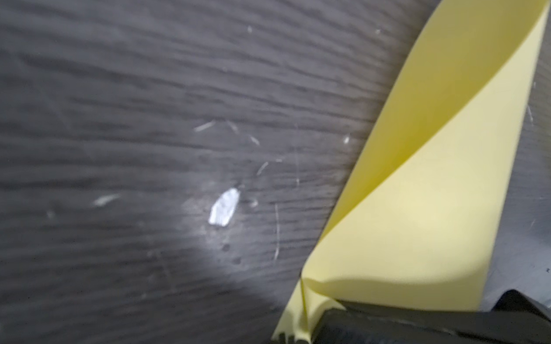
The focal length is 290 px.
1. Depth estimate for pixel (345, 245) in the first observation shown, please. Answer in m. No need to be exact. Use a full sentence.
Seen from the camera, pixel (345, 245) in the first observation shown lies at a depth of 0.09 m.
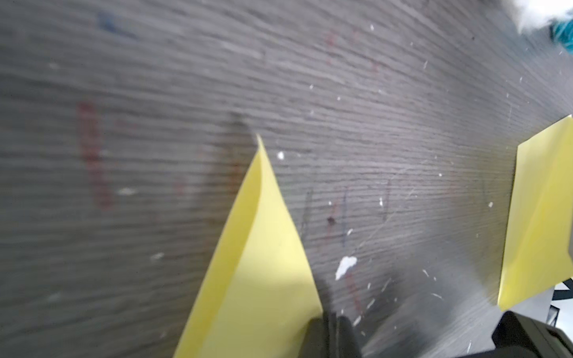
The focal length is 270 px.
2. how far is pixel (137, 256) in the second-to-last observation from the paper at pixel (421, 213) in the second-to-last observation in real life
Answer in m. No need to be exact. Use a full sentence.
The Euclidean distance from the paper at pixel (421, 213) in the second-to-last observation to pixel (137, 256) in the second-to-last observation measures 0.08 m.
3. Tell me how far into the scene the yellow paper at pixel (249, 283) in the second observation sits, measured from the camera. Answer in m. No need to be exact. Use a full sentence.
Along the camera's viewing axis, the yellow paper at pixel (249, 283) in the second observation is 0.07 m out.
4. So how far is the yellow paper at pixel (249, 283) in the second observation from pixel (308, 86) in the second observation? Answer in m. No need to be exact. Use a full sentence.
The yellow paper at pixel (249, 283) in the second observation and pixel (308, 86) in the second observation are 0.05 m apart.
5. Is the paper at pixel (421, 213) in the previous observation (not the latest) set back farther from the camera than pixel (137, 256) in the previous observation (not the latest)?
yes
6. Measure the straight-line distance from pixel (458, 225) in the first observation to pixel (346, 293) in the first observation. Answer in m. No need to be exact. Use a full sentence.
Pixel (346, 293) in the first observation lies at a distance from pixel (458, 225) in the first observation of about 0.04 m.
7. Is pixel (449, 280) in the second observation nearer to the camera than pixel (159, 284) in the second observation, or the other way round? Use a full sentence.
Of pixel (159, 284) in the second observation and pixel (449, 280) in the second observation, the shallower in depth is pixel (159, 284) in the second observation.
